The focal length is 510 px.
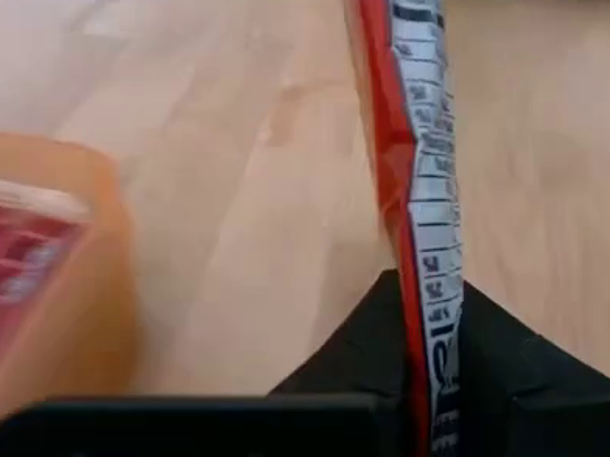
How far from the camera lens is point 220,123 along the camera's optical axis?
0.256 meters

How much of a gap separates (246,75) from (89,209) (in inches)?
6.70

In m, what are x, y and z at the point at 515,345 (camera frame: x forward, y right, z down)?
(0.068, 0.030, 0.017)

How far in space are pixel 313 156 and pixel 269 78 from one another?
0.221 ft

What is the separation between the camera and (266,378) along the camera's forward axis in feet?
0.560

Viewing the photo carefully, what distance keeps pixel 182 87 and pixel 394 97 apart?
222 millimetres

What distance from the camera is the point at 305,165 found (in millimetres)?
236

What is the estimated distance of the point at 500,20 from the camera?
1.075 feet

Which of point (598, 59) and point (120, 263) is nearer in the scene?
point (120, 263)

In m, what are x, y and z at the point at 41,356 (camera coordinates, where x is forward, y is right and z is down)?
(0.121, -0.058, 0.028)

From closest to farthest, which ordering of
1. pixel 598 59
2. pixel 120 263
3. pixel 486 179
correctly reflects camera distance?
pixel 120 263
pixel 486 179
pixel 598 59

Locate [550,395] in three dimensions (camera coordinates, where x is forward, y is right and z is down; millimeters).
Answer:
(55, 28, 19)

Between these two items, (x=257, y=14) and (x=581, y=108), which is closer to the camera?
(x=581, y=108)

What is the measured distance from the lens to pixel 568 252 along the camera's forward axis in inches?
7.92

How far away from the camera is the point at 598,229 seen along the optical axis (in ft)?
0.686

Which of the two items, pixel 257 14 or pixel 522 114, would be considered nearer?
pixel 522 114

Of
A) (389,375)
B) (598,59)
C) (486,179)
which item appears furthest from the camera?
(598,59)

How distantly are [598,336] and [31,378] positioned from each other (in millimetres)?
177

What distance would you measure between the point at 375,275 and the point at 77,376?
10.5cm

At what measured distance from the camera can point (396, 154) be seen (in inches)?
2.95

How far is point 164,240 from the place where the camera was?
0.209 meters

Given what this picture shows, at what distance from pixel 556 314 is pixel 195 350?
0.132 m

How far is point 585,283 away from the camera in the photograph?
0.191 m
